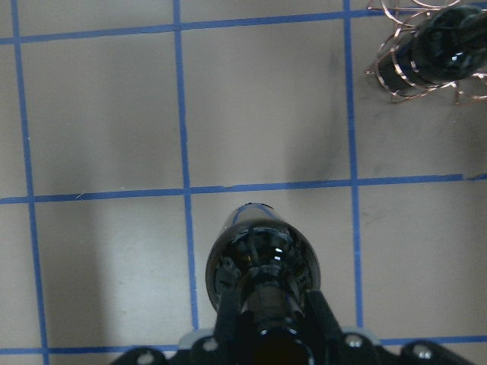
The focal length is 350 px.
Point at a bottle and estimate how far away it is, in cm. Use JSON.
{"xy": [440, 53], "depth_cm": 33.3}
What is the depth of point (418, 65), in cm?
36.1
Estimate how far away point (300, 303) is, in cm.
16.0
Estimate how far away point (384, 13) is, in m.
0.492
